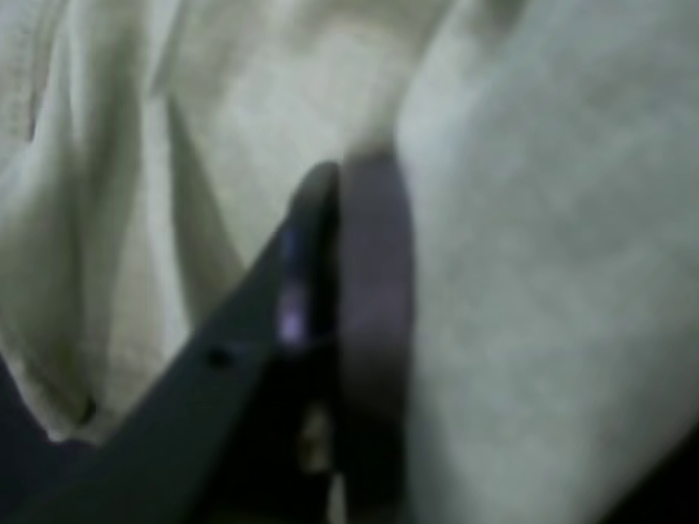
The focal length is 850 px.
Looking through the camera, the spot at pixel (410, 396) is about 0.090 m away.
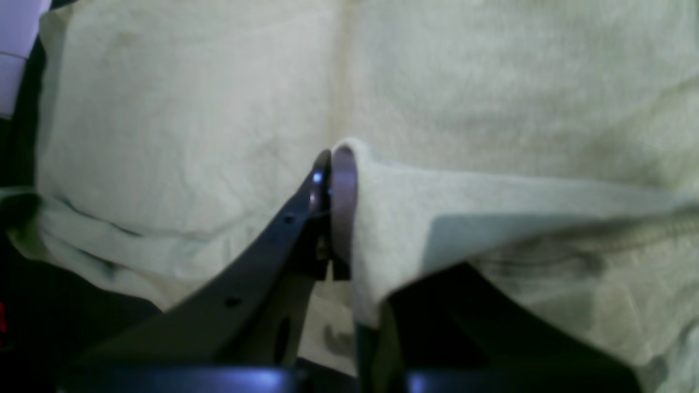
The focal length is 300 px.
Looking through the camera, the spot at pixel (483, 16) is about 0.169 m away.
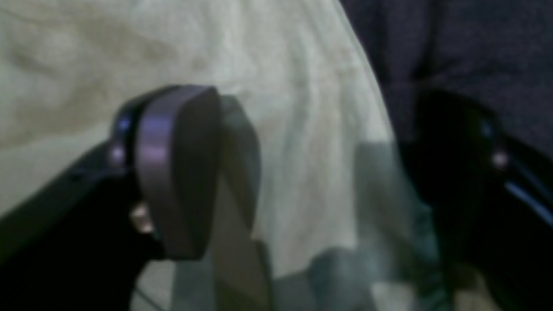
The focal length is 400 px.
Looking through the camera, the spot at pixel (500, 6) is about 0.109 m away.
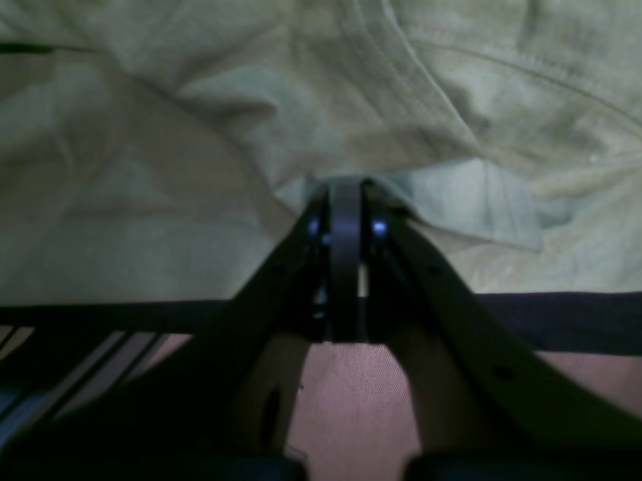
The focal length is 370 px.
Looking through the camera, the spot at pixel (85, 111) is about 0.144 m away.
